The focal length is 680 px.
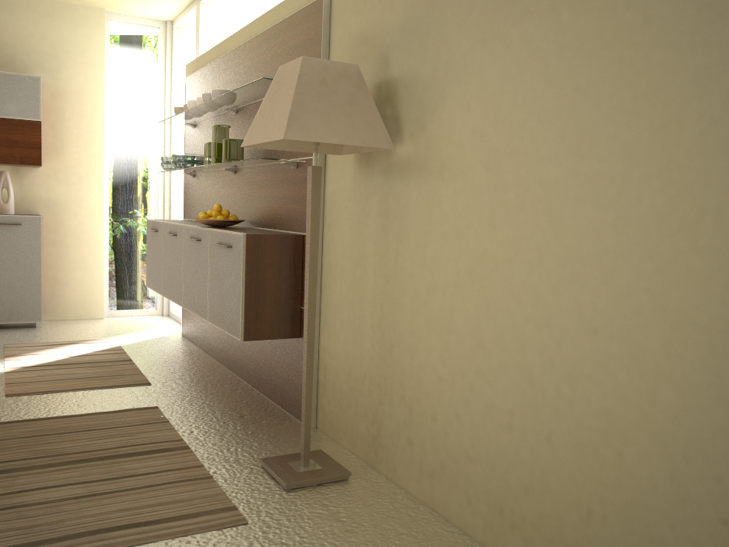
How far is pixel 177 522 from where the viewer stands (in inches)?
98.8

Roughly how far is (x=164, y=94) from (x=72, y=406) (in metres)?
4.00

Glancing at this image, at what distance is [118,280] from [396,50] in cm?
488

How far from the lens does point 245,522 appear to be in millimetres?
2532

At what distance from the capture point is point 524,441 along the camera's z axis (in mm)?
2236

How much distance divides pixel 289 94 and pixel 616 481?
1809 millimetres

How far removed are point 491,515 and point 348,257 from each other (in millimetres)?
1415

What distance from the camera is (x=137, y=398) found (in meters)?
4.07

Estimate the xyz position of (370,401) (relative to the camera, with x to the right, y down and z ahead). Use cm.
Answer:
(3, 59, 314)

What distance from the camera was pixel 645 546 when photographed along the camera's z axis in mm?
1827

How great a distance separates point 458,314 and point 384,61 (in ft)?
3.97

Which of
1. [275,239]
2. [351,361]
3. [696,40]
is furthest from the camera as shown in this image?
[275,239]

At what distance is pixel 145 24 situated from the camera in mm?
6748

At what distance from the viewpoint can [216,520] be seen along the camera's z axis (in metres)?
2.54

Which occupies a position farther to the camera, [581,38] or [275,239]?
[275,239]

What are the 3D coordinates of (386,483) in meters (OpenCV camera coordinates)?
(0.10, 0.92, 2.96)

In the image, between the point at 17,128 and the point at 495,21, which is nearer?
the point at 495,21

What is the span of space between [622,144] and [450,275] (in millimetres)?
878

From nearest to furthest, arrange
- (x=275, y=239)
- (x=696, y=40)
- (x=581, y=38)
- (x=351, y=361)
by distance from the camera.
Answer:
(x=696, y=40) < (x=581, y=38) < (x=351, y=361) < (x=275, y=239)

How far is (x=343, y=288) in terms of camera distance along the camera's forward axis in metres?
3.36

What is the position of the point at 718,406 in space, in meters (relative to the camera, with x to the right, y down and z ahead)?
(0.85, 0.32, 1.64)

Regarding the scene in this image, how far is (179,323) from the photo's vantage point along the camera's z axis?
669cm

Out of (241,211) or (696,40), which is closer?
(696,40)
